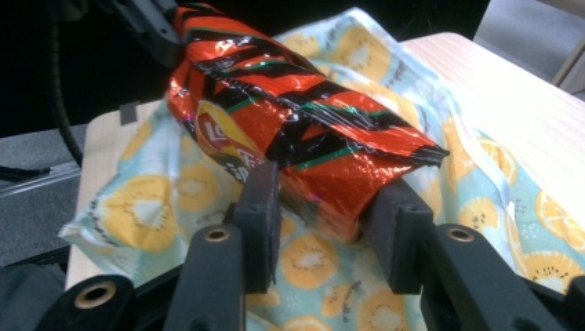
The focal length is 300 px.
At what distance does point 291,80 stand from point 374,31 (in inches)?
4.33

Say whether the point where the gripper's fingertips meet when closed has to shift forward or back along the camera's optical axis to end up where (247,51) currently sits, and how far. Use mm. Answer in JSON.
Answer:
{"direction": "forward", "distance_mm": 30}

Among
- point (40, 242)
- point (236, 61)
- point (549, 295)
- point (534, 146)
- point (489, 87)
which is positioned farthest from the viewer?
point (40, 242)

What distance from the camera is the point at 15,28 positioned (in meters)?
0.788

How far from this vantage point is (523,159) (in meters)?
0.319

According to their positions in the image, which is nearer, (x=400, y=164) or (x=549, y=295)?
(x=549, y=295)

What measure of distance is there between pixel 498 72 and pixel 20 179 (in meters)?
1.425

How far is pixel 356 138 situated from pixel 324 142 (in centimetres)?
1.0

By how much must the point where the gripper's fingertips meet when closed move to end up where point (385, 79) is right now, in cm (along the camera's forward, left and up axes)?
(8.9, -5.4, 6.4)

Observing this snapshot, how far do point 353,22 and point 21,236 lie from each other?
1.204 meters

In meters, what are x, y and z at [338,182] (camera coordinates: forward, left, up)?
(0.094, -0.015, -0.005)

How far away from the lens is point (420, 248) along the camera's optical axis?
0.240 feet

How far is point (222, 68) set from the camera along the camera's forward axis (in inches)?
5.19

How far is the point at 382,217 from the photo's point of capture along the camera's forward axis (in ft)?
0.268

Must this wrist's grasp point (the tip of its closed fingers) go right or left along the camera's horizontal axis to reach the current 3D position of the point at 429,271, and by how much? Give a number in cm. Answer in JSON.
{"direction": "right", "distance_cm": 2.3}

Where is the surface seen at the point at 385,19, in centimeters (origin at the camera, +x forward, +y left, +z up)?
(122.2, -38.3, 59.5)

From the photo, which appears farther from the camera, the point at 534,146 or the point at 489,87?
the point at 489,87

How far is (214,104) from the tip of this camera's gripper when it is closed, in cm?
5.8

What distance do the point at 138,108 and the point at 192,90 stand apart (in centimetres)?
30.2

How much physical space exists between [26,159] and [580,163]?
1.565 meters

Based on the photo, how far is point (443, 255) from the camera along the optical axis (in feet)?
0.205

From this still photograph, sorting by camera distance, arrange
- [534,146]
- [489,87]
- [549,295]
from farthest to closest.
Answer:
[489,87] > [534,146] > [549,295]

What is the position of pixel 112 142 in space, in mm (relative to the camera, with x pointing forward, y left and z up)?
(357, 215, 27)

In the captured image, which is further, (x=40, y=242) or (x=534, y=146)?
(x=40, y=242)

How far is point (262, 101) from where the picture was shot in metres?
0.111

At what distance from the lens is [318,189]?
0.321 ft

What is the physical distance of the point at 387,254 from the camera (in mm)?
79
